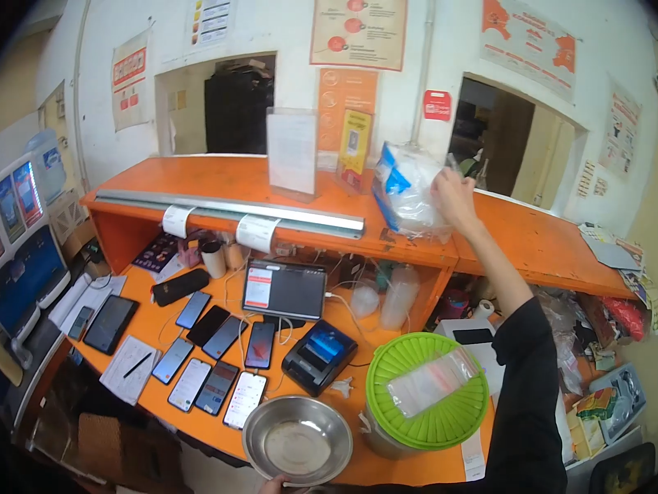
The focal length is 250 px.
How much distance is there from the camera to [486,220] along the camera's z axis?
2.099 feet

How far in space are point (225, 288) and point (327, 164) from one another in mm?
576

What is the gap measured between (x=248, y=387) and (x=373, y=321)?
1.444 ft

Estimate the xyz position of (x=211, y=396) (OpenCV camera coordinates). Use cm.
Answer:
(-31.7, 39.3, 53.4)

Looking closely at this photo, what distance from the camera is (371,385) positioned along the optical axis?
0.386 meters

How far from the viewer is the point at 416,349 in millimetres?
462

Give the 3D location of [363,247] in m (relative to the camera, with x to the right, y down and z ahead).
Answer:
(0.065, 0.001, 0.472)

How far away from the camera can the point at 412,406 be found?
0.352 metres

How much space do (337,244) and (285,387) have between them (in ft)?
1.350

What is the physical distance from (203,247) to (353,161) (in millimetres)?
632

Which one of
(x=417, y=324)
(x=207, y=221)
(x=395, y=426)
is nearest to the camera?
(x=395, y=426)

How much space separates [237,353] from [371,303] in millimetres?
452

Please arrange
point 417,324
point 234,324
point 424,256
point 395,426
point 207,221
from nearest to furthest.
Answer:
point 395,426 < point 424,256 < point 207,221 < point 417,324 < point 234,324

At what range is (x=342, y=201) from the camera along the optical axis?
614 mm

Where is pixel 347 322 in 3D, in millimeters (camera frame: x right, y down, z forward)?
(59, 244, 794)

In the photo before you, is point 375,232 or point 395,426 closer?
point 395,426

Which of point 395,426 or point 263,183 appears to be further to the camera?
point 263,183

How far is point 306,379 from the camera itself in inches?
22.56

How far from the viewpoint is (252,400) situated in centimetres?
54.3

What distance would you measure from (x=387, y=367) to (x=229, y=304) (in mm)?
610

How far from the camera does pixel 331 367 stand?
0.579m

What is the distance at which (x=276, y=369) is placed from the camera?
0.630 m
